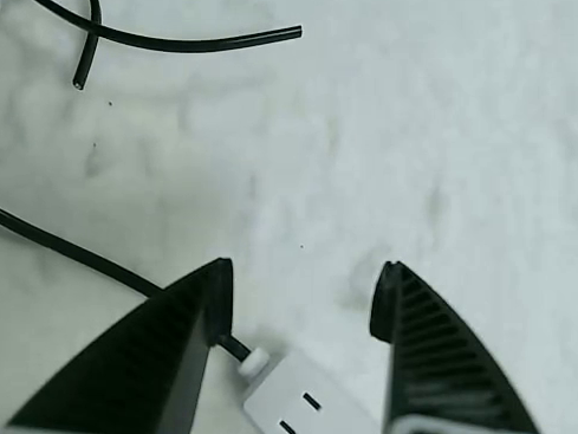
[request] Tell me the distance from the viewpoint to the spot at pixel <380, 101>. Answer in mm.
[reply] 209
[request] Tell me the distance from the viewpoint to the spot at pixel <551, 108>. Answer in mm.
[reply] 211
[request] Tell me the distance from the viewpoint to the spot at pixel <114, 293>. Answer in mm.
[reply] 199
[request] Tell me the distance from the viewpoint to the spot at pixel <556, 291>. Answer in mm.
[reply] 204
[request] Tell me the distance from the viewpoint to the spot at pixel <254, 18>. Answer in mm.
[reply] 211
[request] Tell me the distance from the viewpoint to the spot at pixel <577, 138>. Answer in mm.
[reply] 210
